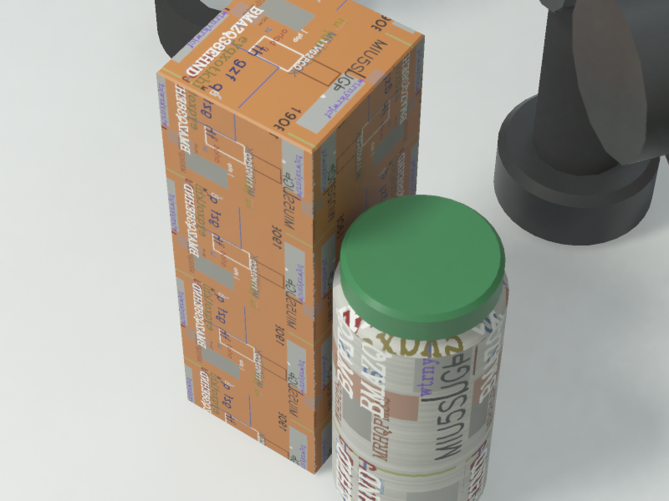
From where the picture was taken, point 206,334 is about 784 millimetres away.
For point 460,199 versus point 482,239, closer to the camera is point 482,239.
The distance separating the box at 279,198 and the jar at 416,351 is roughly 75 millimetres.
By my estimate, the jar at 416,351 is 689 millimetres from the camera.
The distance from the camera to the box at 279,198 is 683 millimetres.
